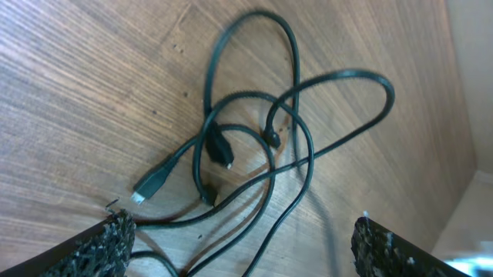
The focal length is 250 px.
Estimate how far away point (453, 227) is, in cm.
74.9
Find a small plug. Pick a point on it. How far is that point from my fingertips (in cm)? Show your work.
Where the fingertips would meet: at (244, 227), depth: about 9.5 cm
Small plug: at (218, 147), depth: about 21.8 cm
Forward = object depth - fingertip depth = 21.8 - 9.5 = 12.3 cm
Right of the fingertips: about -2.4 cm
Down from the fingertips: about -2.7 cm
Straight-line distance = sqrt(forward^2 + right^2 + down^2) = sqrt(12.3^2 + (-2.4)^2 + (-2.7)^2) = 12.8 cm
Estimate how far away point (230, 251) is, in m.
0.273
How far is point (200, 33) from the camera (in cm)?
18.8
